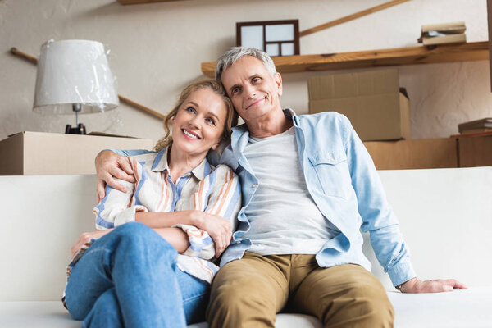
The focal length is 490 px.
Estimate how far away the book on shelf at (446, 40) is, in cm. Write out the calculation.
Opposite edges: (421, 41), (466, 38)
Actual span: about 22.5 cm
Span in pixels = sqrt((466 - 421)^2 + (41 - 38)^2) = 45 px
Distance from the camera = focal length * actual span / span in pixels = 490 * 22.5 / 45 = 245.0 cm
